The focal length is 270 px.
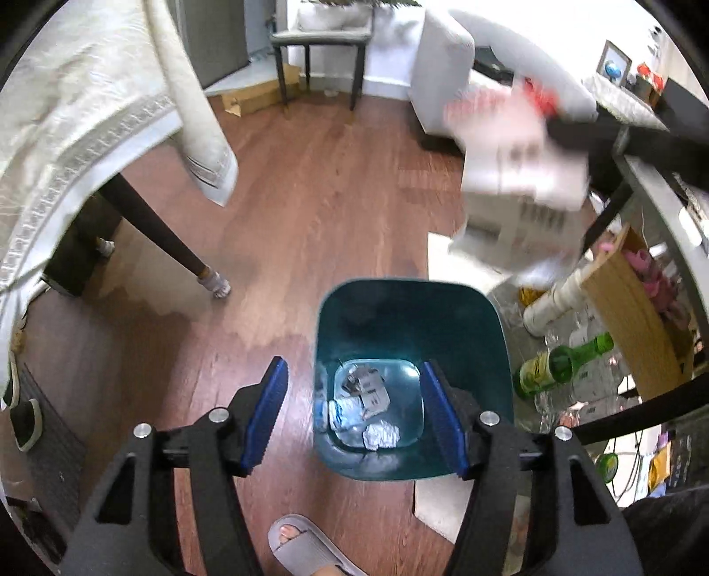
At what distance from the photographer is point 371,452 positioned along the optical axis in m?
0.446

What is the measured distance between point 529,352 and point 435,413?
478 millimetres

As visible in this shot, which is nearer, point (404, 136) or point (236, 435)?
point (236, 435)

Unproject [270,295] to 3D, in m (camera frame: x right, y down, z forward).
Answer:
(-0.191, 0.004, 0.617)

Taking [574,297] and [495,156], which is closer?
[495,156]

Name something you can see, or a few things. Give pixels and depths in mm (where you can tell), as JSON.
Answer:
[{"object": "green bottle", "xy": [558, 363], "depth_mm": 314}, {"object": "grey slipper", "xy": [301, 545]}, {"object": "beige cloth", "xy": [89, 132]}, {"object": "teal trash bin", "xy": [409, 319], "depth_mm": 413}]

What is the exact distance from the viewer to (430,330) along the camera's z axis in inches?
17.20

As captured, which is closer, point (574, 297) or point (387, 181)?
point (574, 297)

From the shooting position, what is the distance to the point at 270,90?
3.505 feet

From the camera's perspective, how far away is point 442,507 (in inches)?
15.20

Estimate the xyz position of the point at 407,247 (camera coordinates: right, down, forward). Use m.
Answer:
(0.146, -0.124, 0.710)

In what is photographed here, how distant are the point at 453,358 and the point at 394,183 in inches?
24.93

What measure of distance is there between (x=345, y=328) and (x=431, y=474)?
261 millimetres

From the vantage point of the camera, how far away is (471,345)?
1.202 feet

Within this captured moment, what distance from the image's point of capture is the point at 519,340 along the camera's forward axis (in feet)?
1.490

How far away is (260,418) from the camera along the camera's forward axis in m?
0.079

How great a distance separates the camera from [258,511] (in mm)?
382

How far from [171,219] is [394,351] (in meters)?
0.785
